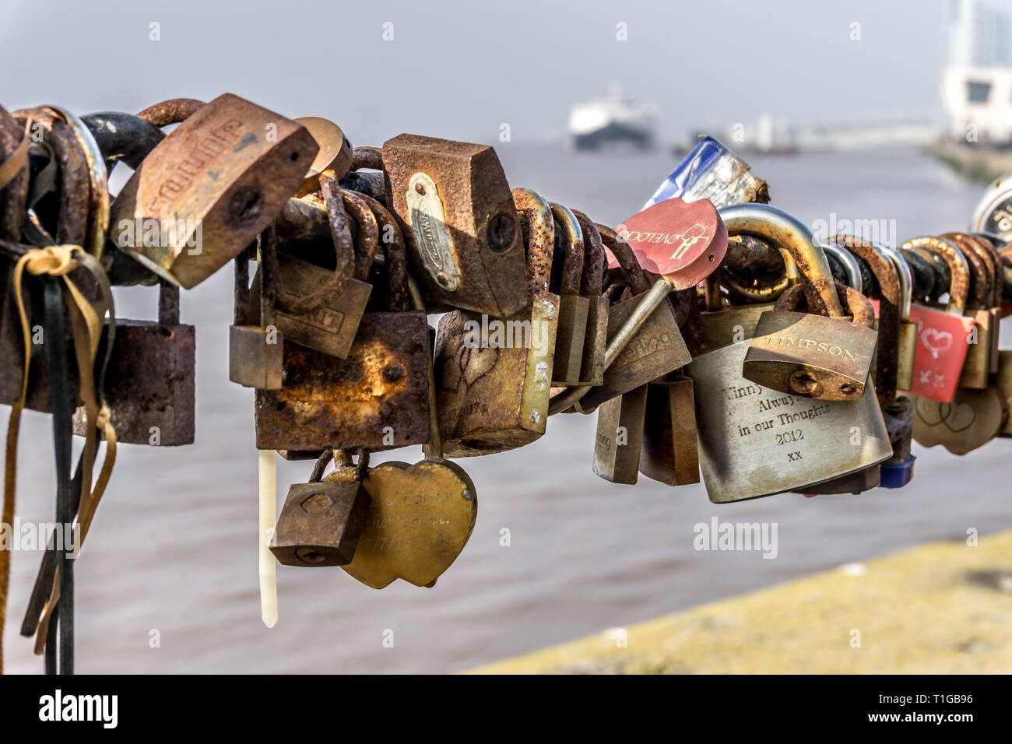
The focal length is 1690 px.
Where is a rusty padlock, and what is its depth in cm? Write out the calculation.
Position in the image: (504, 366)
Edge pixels: (472, 455), (546, 202)
Apparent span = √((546 - 472)² + (455 - 202)²) = 264 px
True span ≈ 8.4 cm
Depth = focal length · true span / apparent span = 1690 · 8.4 / 264 = 53.8 cm
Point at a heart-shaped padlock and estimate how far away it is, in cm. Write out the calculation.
Position in the image: (414, 512)
Edge pixels: (381, 588), (414, 285)
Apparent span = √((414 - 381)² + (588 - 285)²) = 305 px
True span ≈ 9.5 cm
Depth = focal length · true span / apparent span = 1690 · 9.5 / 305 = 52.6 cm
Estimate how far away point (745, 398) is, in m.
0.64
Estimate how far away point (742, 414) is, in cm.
64.4
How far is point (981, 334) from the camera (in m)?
0.77
